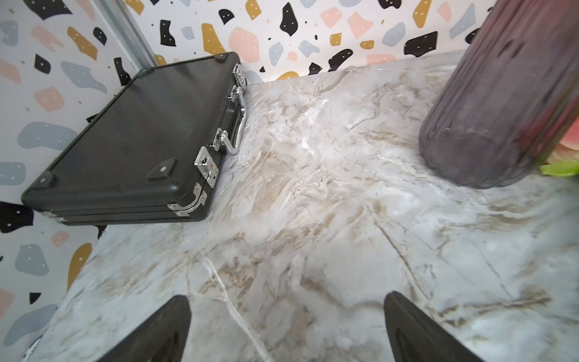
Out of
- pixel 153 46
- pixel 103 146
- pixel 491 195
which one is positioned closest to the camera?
pixel 491 195

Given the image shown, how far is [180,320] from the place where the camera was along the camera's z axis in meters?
0.087

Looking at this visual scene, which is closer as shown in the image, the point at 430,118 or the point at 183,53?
the point at 430,118

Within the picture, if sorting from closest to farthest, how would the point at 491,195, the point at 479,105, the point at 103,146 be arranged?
the point at 479,105
the point at 491,195
the point at 103,146

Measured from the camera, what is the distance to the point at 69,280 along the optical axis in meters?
0.274

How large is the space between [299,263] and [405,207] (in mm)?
121

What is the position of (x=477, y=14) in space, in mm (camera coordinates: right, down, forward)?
(331, -282, 352)

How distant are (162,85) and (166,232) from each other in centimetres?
23.7

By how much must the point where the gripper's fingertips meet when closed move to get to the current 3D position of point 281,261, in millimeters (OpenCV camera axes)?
(-5, 16, 103)

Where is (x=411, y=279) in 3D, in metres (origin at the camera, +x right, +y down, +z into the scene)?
(0.106, 0.071, 0.171)

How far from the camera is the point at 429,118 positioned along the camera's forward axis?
212 millimetres

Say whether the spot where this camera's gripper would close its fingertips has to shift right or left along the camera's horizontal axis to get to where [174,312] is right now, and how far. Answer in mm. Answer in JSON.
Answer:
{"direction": "left", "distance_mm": 46}

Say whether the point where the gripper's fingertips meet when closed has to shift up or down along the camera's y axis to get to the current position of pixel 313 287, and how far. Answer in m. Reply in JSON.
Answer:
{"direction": "down", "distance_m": 0.032}

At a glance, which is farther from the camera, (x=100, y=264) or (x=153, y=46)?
(x=153, y=46)

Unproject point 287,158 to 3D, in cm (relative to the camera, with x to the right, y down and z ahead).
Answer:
(0.2, -3.7, 27.7)

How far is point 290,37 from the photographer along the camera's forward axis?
0.385 meters

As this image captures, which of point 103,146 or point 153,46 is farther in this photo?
point 153,46

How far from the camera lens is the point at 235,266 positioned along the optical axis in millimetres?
203

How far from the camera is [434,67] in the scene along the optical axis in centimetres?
34.3

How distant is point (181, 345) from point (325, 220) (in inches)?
6.18

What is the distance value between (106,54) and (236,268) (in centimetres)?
41.3

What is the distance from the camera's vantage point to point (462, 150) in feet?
0.608

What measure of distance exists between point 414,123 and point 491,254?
0.170 m

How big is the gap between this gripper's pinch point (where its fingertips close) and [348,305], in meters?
0.098

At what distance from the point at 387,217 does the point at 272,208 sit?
0.121m

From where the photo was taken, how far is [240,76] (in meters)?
0.354

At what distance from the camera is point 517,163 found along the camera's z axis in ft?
0.574
